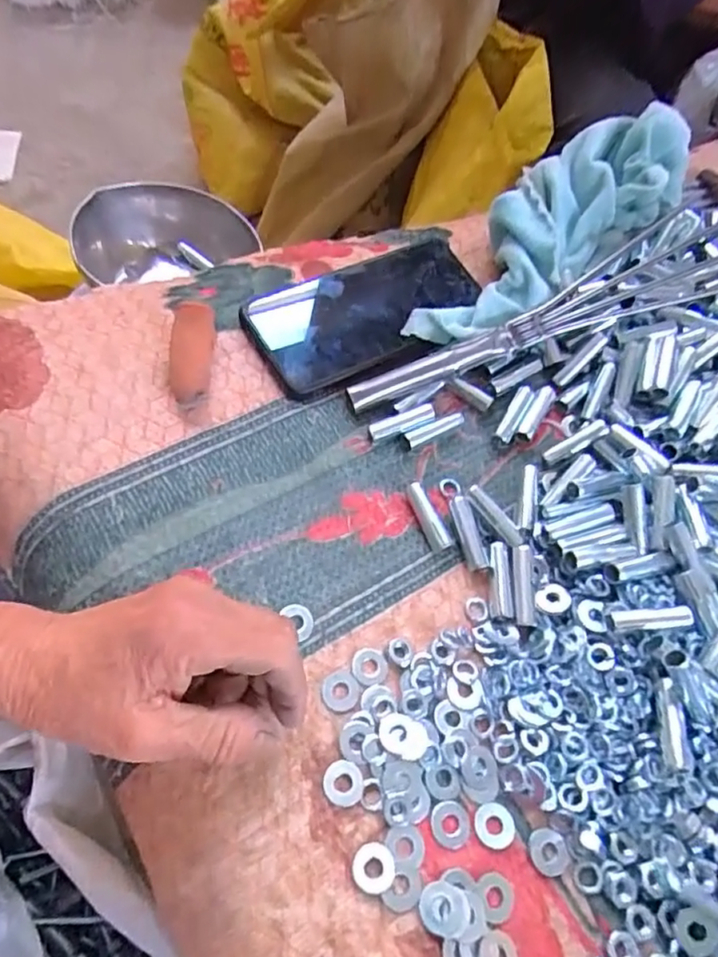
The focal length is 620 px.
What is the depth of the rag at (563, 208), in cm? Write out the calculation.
Edge pixels: (403, 333), (687, 126)
Actual size parallel to the image plane ≈ 24.5 cm
Size in pixels = √((687 − 403)² + (333 − 126)²) = 351 px
Depth = focal length × actual size ÷ size in pixels = 620 × 24.5 ÷ 351 = 43.3 cm
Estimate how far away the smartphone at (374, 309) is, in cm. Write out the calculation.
Edge pixels: (261, 358), (475, 280)
Actual size parallel to the image plane ≈ 15.2 cm
Size in pixels = √((475 − 261)² + (358 − 280)²) = 228 px
Depth = focal length × actual size ÷ size in pixels = 620 × 15.2 ÷ 228 = 41.3 cm
